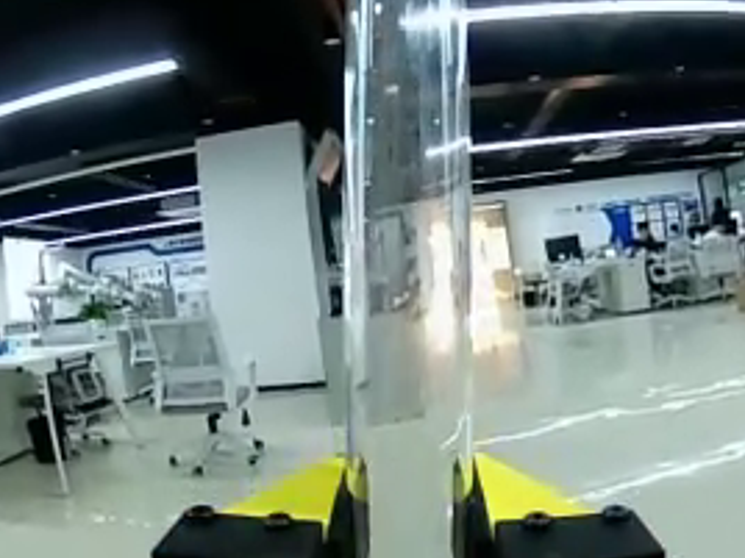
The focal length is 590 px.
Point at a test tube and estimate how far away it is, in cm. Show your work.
Position in the image: (410, 351)
Edges: (348, 359), (471, 359)
Apparent size = 471 - 348 = 123 px
Physical size ~ 2.0 cm
Distance = focal length * physical size / apparent size = 590 * 2.0 / 123 = 9.6 cm
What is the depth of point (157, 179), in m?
5.42
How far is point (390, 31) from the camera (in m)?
0.10
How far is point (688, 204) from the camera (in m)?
5.76
